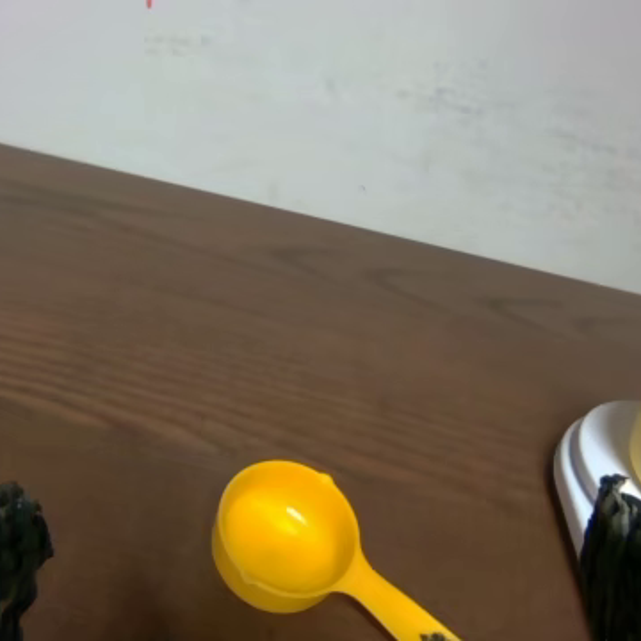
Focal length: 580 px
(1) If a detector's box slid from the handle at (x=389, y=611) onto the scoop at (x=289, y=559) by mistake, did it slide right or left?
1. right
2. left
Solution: 2. left
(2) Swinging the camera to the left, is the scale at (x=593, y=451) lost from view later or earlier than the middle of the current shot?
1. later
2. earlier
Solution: 2. earlier
